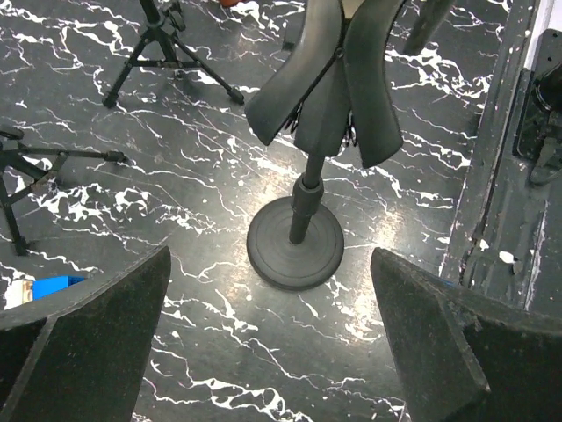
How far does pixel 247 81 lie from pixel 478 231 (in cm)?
34.7

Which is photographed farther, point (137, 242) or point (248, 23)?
point (248, 23)

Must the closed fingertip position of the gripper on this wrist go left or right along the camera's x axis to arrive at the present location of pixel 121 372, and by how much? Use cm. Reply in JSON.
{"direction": "left", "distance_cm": 4.4}

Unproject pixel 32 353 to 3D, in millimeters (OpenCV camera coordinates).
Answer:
(-46, 26, 64)

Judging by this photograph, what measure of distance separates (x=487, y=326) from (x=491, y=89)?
492 mm

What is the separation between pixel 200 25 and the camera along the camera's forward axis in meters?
0.478

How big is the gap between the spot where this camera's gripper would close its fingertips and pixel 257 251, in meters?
0.252

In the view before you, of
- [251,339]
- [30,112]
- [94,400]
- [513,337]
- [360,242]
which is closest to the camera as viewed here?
[513,337]

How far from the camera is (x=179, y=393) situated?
0.366 meters

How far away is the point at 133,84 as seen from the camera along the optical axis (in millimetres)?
456

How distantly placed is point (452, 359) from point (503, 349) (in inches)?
0.81

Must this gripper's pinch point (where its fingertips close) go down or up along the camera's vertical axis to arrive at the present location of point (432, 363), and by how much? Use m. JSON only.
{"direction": "down", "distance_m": 0.023}

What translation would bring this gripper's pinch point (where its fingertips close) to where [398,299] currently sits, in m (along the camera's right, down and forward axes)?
(0.045, 0.011, -0.031)

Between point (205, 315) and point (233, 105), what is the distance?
0.262 m

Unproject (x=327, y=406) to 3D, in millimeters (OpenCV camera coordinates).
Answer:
(57, 205, 363)

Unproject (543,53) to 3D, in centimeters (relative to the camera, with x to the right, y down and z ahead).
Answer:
(36.4, -21.7, 46.1)

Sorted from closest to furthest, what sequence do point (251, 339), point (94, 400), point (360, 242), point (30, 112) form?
point (94, 400) < point (251, 339) < point (360, 242) < point (30, 112)

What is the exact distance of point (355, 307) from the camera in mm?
387

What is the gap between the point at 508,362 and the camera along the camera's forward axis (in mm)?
64

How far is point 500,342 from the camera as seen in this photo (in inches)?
2.61

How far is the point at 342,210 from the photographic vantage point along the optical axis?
41.4 cm

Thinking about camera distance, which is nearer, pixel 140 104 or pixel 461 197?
pixel 461 197

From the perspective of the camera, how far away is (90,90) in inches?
17.90

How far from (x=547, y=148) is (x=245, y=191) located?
0.376 m

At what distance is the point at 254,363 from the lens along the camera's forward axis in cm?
37.3

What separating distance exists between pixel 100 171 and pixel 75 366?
1.305 feet

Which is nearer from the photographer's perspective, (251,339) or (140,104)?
(251,339)
